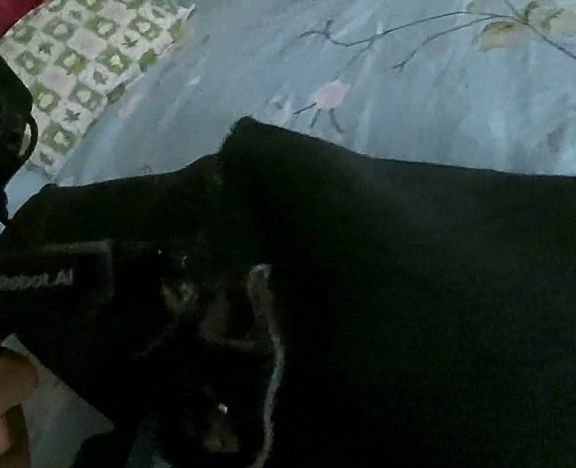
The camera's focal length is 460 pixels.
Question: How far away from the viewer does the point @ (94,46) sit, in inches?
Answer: 22.7 inches

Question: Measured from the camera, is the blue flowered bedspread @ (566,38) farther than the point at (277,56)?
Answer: no

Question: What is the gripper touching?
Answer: It appears to be at the dark fabric, but it's too dark to tell whether it is gripping it.

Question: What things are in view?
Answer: Dark fabric, blue flowered cloth, green-and-white checked fabric, part of a black gripper, a bit of a hand

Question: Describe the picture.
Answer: A dim close-up shows dark fabric spread over a light blue flowered cloth, with part of a black gripper at the left edge and green-and-white checked fabric in the top left corner.

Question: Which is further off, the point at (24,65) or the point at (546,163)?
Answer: the point at (24,65)

